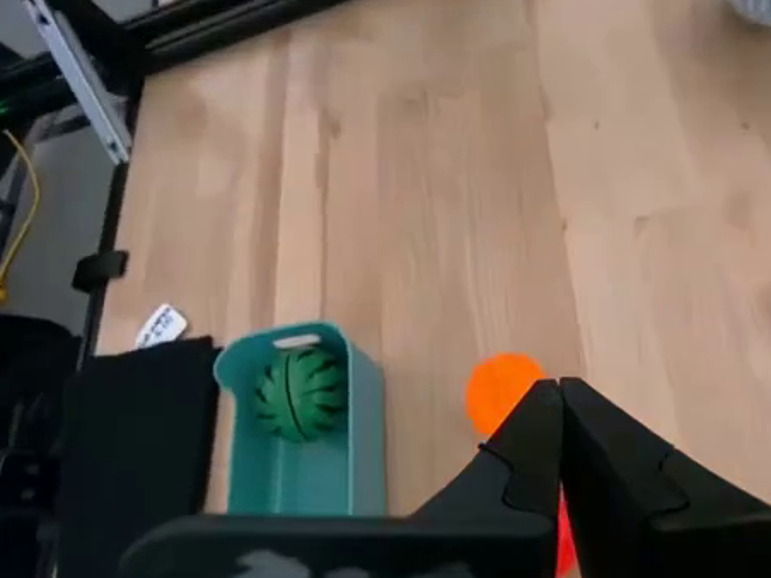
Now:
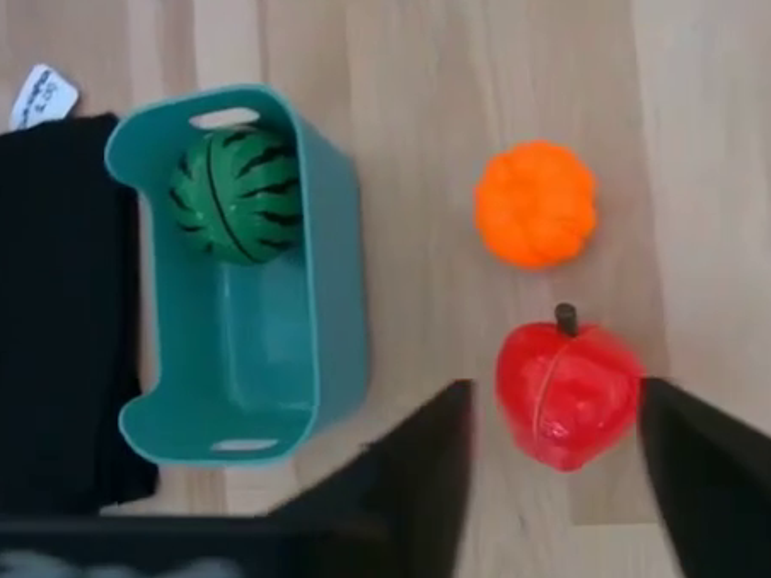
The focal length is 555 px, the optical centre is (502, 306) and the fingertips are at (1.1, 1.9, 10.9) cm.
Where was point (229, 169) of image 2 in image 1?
[301, 376]
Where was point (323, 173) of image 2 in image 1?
[362, 376]
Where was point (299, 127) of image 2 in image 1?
[349, 347]
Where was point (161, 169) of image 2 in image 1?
[251, 376]
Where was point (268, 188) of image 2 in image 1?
[324, 388]
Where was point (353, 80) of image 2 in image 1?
[385, 313]
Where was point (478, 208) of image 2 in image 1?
[468, 400]
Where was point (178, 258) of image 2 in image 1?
[252, 437]
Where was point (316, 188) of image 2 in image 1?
[357, 386]
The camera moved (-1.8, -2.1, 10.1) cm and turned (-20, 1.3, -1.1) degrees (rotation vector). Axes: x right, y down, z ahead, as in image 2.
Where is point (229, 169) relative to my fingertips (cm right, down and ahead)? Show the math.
Match in image 1: (301, 376)
Lens distortion: small
Without the rotation = (301, 376) rotated by (20, -1.3, 1.1) degrees = (283, 175)
Shift in x = 283 − 229 = 54 px
Pixels from centre = 283 − 502 = -219 px
Depth = (focal length × move right − pixels from centre × move ahead) / shift = (555 × (-1.8) − (-219) × 10.1) / 54 = (-999 − (-2211.9)) / 54 = 1212.9 / 54 = 22.5 cm
Right of the camera = (x − centre x) × depth / focal length = (229 − 502) × 22.5 / 555 = -11.1 cm
Down from the camera = (y − centre y) × depth / focal length = (169 − 306) × 22.5 / 555 = -5.6 cm
Offset = (right, down, depth) − fingertips = (-11.1, -5.6, 22.5) − (1.1, 1.9, 10.9) = (-12.2, -7.5, 11.6) cm
Would closing now pinch that exact spot? no
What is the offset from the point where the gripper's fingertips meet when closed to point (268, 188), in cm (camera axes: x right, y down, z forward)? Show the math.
Match in image 1: (324, 388)
Lens distortion: small
Without the rotation = (324, 388) rotated by (20, -1.3, 1.1) degrees = (308, 188)
Shift in x = 308 − 268 = 40 px
Pixels from centre = 308 − 502 = -194 px
Depth = (focal length × move right − pixels from centre × move ahead) / shift = (555 × (-1.8) − (-194) × 10.1) / 40 = (-999 − (-1959.4)) / 40 = 960.4 / 40 = 24.0 cm
Right of the camera = (x − centre x) × depth / focal length = (268 − 502) × 24.0 / 555 = -10.1 cm
Down from the camera = (y − centre y) × depth / focal length = (188 − 306) × 24.0 / 555 = -5.1 cm
Offset = (right, down, depth) − fingertips = (-10.1, -5.1, 24.0) − (1.1, 1.9, 10.9) = (-11.2, -7.0, 13.1) cm
Would closing now pinch that exact spot? no
